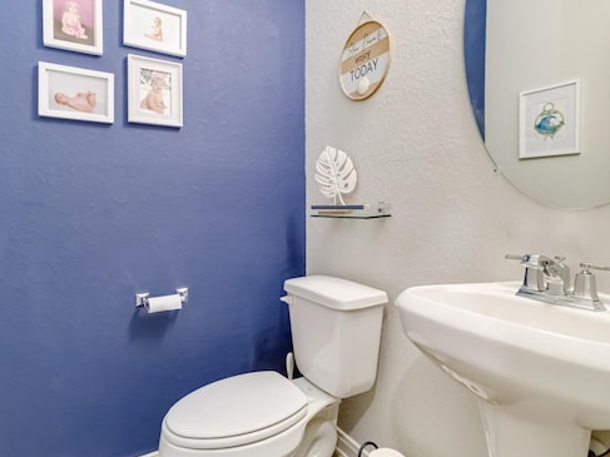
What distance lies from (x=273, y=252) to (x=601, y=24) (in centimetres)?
126

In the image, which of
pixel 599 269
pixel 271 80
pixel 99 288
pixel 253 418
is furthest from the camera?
pixel 271 80

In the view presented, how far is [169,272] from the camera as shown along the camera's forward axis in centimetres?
134

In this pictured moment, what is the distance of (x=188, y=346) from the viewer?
4.60 feet

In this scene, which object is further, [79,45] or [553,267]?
[79,45]

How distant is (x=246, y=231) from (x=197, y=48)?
77cm

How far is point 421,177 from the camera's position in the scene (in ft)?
3.70

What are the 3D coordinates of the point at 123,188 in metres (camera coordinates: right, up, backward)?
(-0.67, 0.15, -1.24)

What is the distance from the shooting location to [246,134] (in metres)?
1.47

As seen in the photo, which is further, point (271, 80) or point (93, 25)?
point (271, 80)

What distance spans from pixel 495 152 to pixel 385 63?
52 cm

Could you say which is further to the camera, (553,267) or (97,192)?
(97,192)

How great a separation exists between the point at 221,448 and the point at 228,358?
549 mm

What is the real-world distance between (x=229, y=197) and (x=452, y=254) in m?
0.88

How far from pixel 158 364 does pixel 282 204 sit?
2.74 ft

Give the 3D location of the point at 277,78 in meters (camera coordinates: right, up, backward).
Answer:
(-0.13, 0.69, -1.54)

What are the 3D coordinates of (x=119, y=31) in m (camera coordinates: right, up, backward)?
(-0.67, 0.71, -1.19)

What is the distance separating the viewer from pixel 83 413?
122cm

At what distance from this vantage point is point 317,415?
1.24 metres

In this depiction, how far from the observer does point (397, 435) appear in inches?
49.1

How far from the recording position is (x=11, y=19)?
3.35 ft

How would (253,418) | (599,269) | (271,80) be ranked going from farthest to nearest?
(271,80) → (253,418) → (599,269)

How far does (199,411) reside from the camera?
42.1 inches
